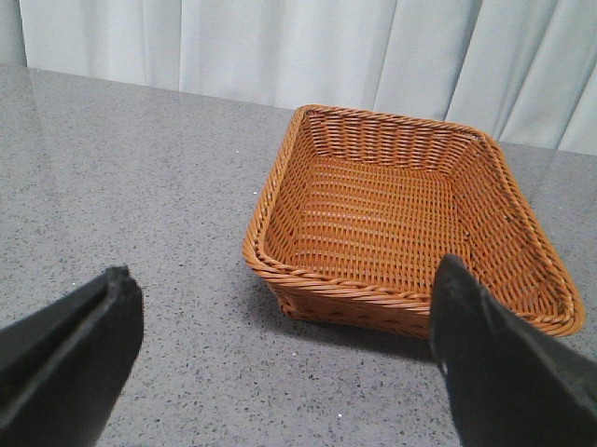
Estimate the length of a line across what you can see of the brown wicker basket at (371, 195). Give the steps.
True size ≈ 24.3 cm
Edge pixels: (257, 204), (552, 247)
Apparent size = √((552 - 257)² + (247 - 204)²) = 298 px
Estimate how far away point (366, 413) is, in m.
0.302
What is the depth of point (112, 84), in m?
0.746
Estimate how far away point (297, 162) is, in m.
0.487
